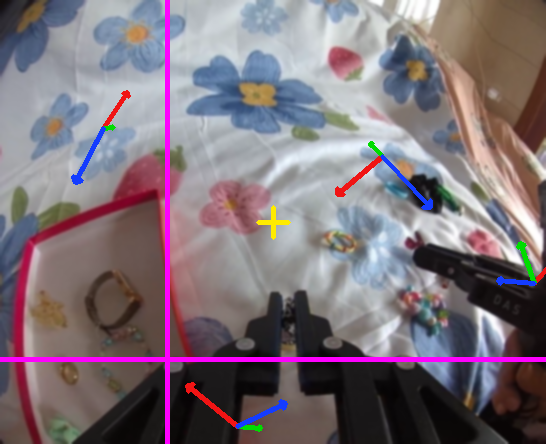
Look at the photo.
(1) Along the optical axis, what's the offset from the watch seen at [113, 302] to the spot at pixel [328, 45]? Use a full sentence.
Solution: Taking the watch seen at [113, 302] as the reference, the spot at pixel [328, 45] is farther away by 29.2 centimetres.
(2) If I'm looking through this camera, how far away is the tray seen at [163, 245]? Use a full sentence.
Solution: The range from the camera to the tray seen at [163, 245] is 18.9 centimetres.
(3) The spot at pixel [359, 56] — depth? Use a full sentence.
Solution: The distance between the lens and the spot at pixel [359, 56] is 49.7 centimetres.
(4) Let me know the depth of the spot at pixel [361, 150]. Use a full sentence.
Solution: Along the camera's viewing axis, the spot at pixel [361, 150] is 38.2 centimetres out.
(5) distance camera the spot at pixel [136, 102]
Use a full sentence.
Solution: The camera is separated from the spot at pixel [136, 102] by 35.1 centimetres.
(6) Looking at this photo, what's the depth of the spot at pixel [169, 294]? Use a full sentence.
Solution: From the viewpoint of this photo, the spot at pixel [169, 294] is 18.6 centimetres away.
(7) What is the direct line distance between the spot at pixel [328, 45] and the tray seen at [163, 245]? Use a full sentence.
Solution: The vector from the spot at pixel [328, 45] to the tray seen at [163, 245] has a length of 60.0 centimetres.
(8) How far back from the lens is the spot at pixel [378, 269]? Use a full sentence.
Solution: The estimated depth of the spot at pixel [378, 269] from the camera is 22.7 centimetres.
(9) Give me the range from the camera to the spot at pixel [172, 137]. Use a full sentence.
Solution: The photo places the spot at pixel [172, 137] at a depth of 32.9 centimetres.
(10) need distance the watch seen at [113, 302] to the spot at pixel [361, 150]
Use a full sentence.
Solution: From the watch seen at [113, 302] to the spot at pixel [361, 150] it is 42.1 centimetres.
